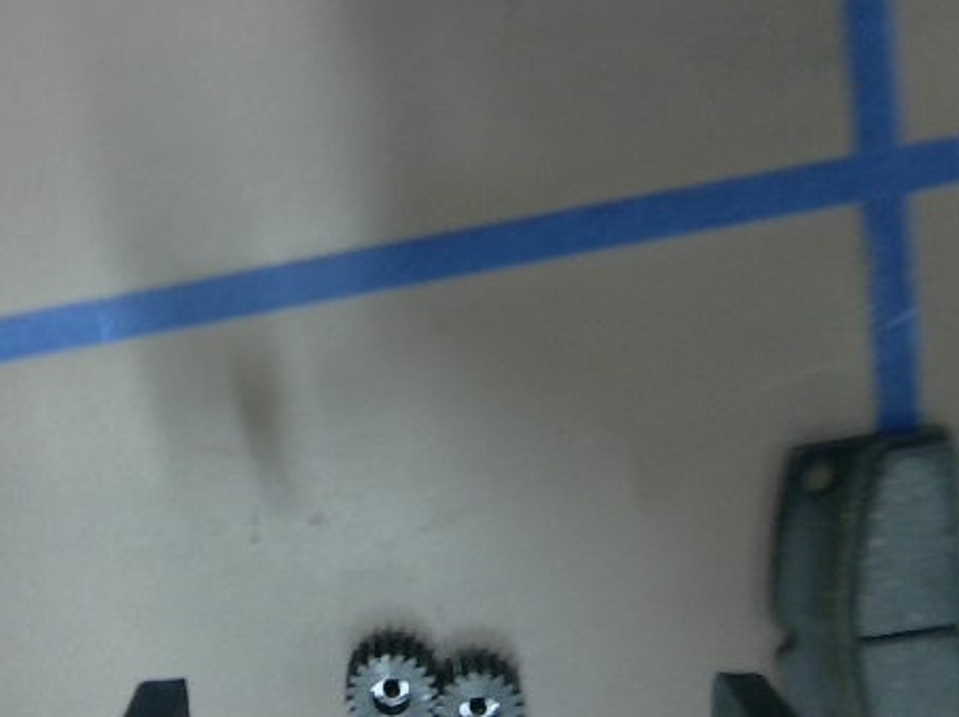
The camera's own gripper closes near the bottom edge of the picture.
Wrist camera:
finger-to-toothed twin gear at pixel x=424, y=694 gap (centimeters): 6.6
